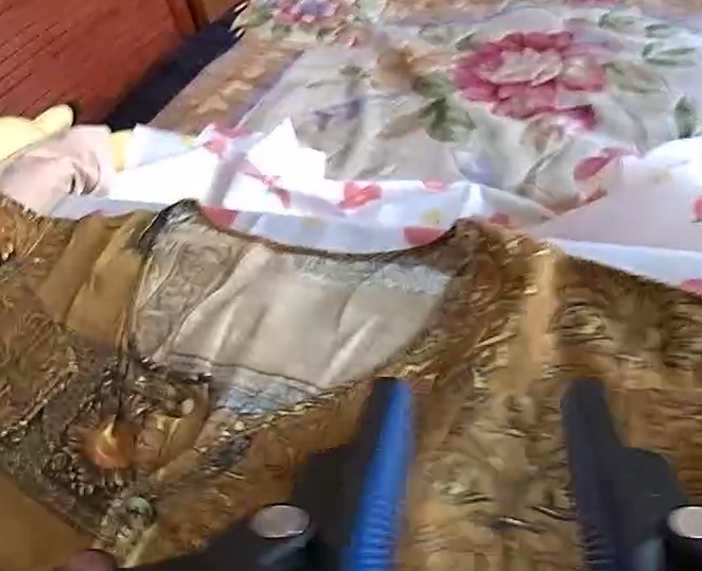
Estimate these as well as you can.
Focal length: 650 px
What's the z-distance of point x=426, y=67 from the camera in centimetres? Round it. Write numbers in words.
Ninety-eight centimetres
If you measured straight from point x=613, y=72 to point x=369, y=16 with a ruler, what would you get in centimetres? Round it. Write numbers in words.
Fifty-three centimetres
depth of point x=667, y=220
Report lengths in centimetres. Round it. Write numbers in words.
Forty-nine centimetres
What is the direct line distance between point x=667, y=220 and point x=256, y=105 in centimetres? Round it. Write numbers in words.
Seventy centimetres
